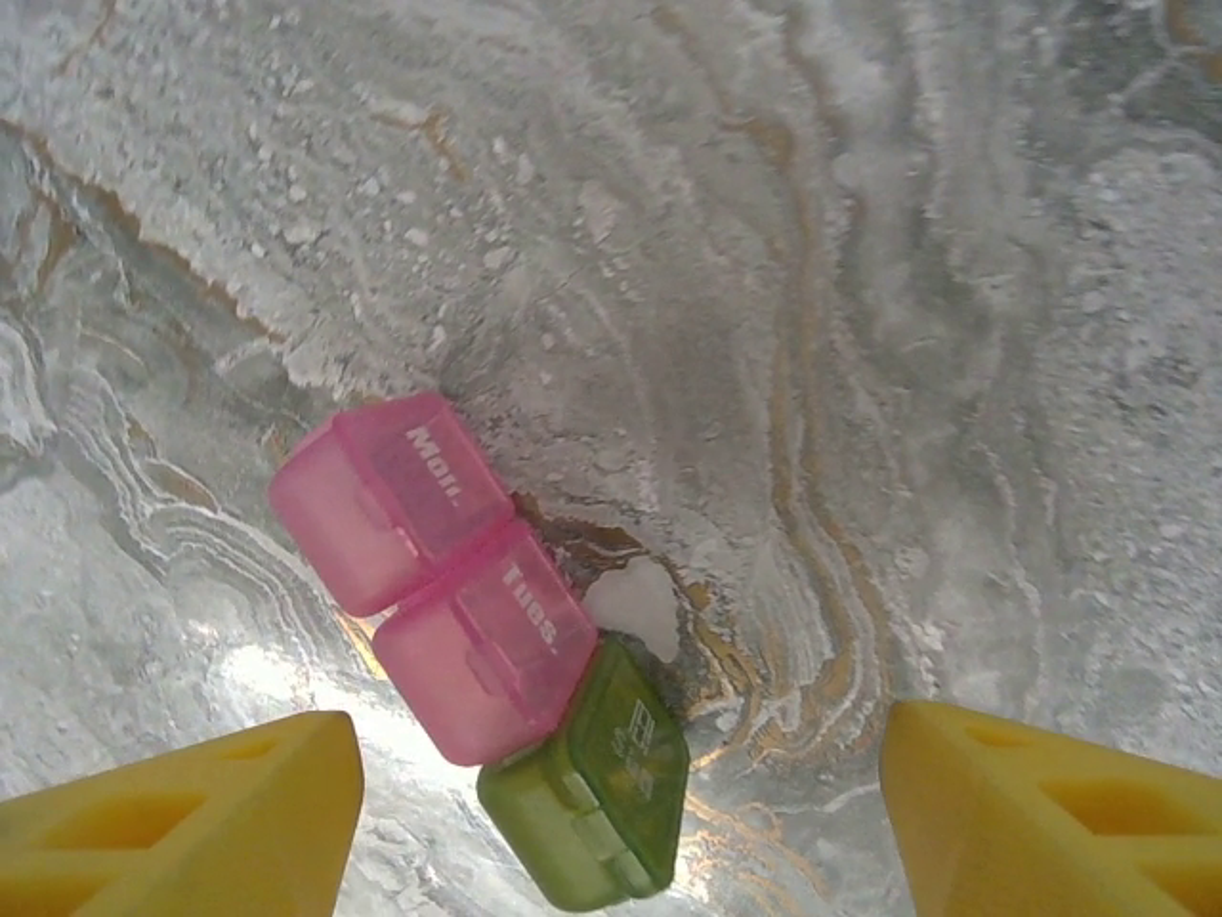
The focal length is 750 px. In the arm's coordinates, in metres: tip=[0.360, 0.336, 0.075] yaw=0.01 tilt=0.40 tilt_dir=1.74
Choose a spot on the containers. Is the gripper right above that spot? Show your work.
Containers: pixel (478, 631)
Where the gripper would land: (638, 626)
Offset right in the image ≈ -0.022 m
Offset up in the image ≈ 0.009 m
Image right, in the arm's axes = (cos(yaw), sin(yaw)) = (cos(0.01), sin(0.01)) = (1.000, 0.010)
Image up, in the arm's axes = (-sin(yaw), cos(yaw)) = (-0.010, 1.000)
Move = offset right · image right + offset up · image up = -0.022 · (1.000, 0.010) + 0.009 · (-0.010, 1.000) = (-0.022, 0.009) m
New position = tip + move = (0.360, 0.336) + (-0.022, 0.009) = (0.338, 0.345) m
Length of the move = √((-0.022)² + 0.009²) = 0.024 m
Lined up (within 0.02 m)? 0.024 ≥ 0.02, so no
